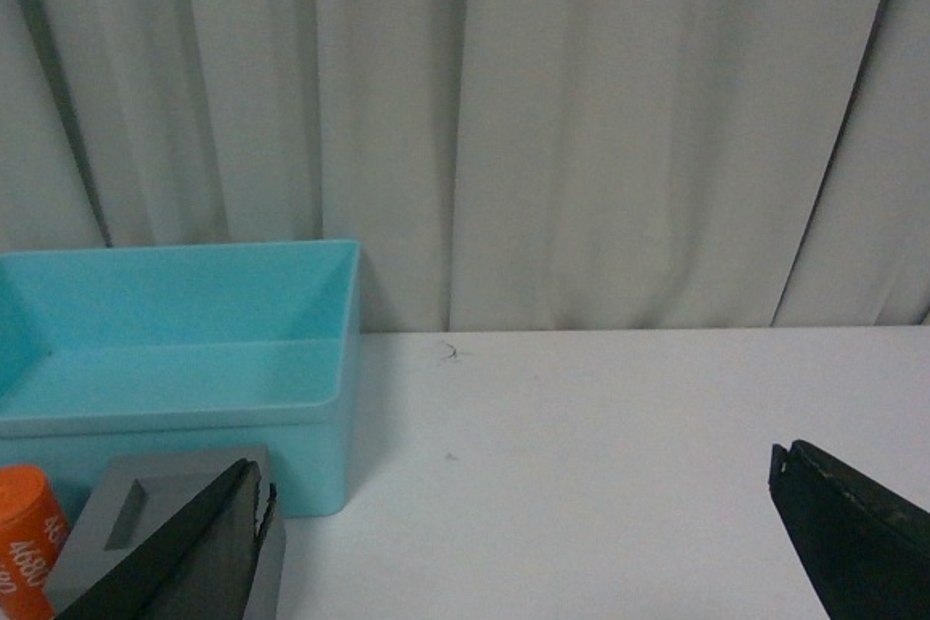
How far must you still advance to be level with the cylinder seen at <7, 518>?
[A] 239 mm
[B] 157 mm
[B] 157 mm
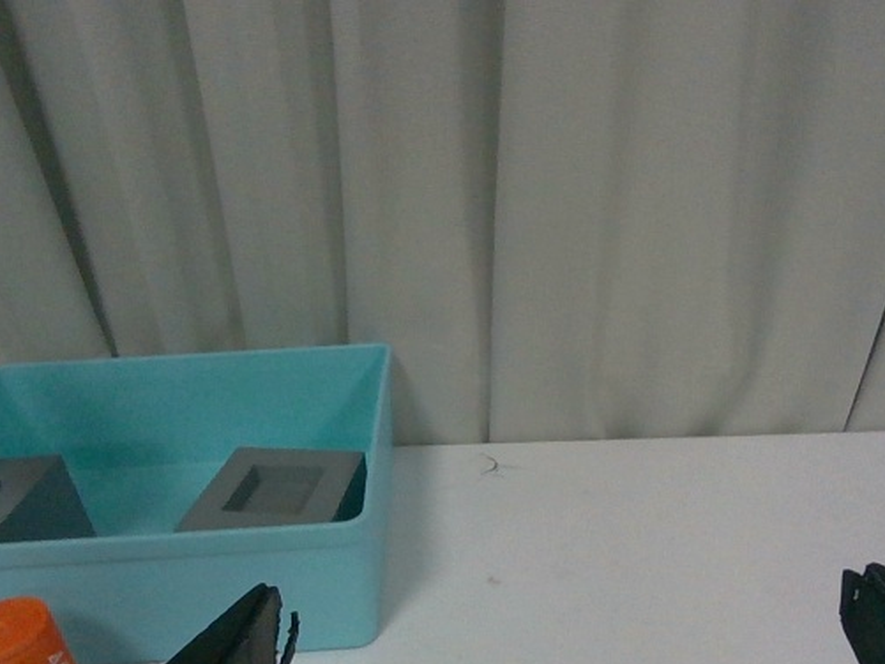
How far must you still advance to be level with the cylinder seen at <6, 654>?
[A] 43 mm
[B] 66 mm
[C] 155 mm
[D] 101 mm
[C] 155 mm
